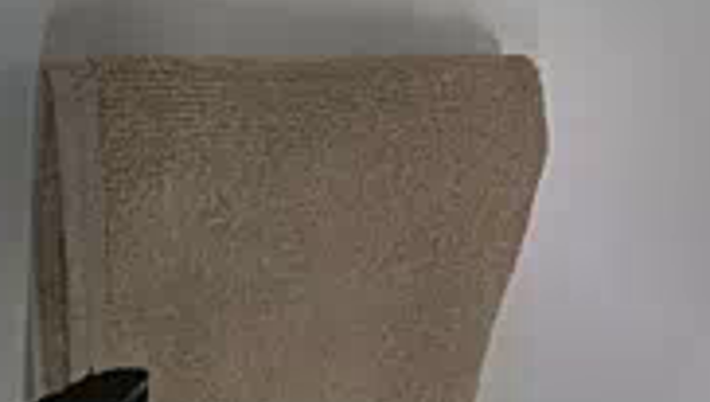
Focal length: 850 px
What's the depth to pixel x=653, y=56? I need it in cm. The camera sees pixel x=653, y=56 at a depth of 34.5 cm.
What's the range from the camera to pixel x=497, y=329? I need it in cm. From the viewpoint of this photo, pixel x=497, y=329 is 39.2 cm away.
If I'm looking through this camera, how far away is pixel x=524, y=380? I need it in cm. Relative to the camera, pixel x=524, y=380 sits at a depth of 42.4 cm.
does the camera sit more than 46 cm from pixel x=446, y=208 No.
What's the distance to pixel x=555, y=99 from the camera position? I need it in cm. From where the picture was taken, pixel x=555, y=99 is about 33.2 cm away.
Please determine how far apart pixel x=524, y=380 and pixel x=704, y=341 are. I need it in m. The distance separating pixel x=524, y=380 and pixel x=704, y=341 is roughly 0.146 m.
